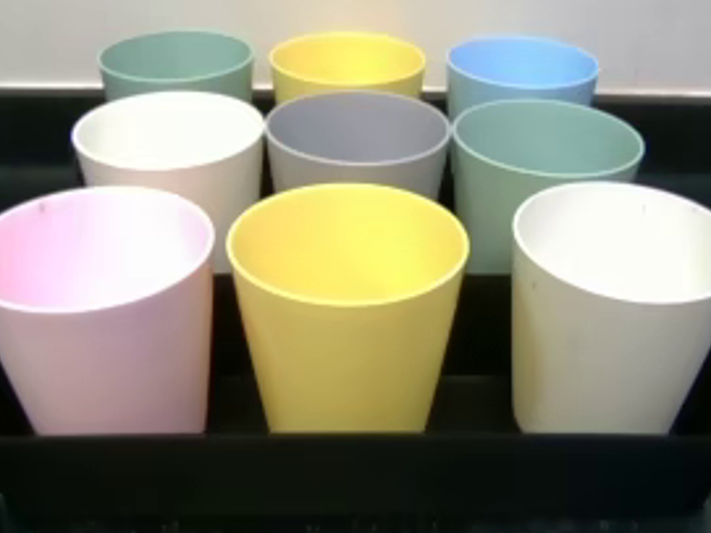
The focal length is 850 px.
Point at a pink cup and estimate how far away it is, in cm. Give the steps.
Location: (87, 277)
Edge pixels: (87, 190), (87, 431)
Size in the image = 431 - 190 = 241 px
Real size ≈ 7.8 cm
Depth = focal length · real size / size in the image = 850 · 7.8 / 241 = 27.5 cm
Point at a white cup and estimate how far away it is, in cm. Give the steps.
Location: (630, 263)
Edge pixels: (626, 431), (631, 184)
Size in the image = √((631 - 626)² + (431 - 184)²) = 247 px
Real size ≈ 8.3 cm
Depth = focal length · real size / size in the image = 850 · 8.3 / 247 = 28.6 cm
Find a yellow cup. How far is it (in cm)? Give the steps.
Location: (350, 250)
Edge pixels: (347, 184), (352, 428)
Size in the image = √((352 - 347)² + (428 - 184)²) = 244 px
Real size ≈ 8.2 cm
Depth = focal length · real size / size in the image = 850 · 8.2 / 244 = 28.6 cm
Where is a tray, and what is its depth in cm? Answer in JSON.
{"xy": [484, 471], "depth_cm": 26.5}
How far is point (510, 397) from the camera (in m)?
0.333
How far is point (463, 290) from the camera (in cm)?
32.2
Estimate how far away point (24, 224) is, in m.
0.266
